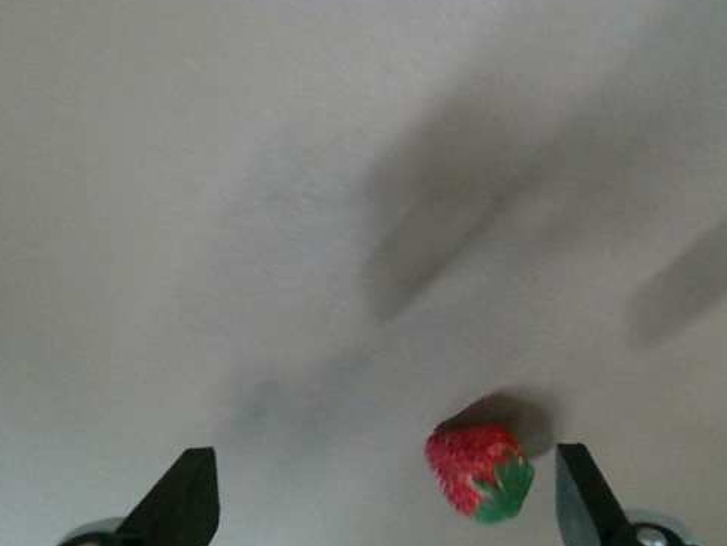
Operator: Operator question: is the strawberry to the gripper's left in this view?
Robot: no
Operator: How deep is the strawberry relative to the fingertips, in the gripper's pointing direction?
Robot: ~1.8 cm
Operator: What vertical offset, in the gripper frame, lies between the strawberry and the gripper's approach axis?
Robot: 1.5 cm down
